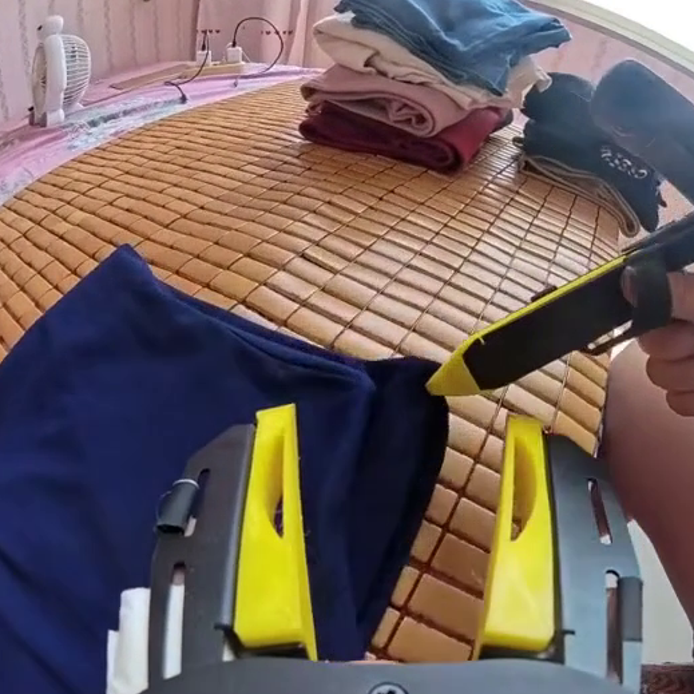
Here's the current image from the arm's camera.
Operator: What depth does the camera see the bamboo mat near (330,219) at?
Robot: about 35.3 cm
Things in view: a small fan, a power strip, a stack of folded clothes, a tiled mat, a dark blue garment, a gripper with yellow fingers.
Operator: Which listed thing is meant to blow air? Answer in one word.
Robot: Fan
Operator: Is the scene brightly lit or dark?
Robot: Brightly lit
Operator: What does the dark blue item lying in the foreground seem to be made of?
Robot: It seems to be made of soft fabric.
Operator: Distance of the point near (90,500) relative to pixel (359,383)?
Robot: about 15.9 cm
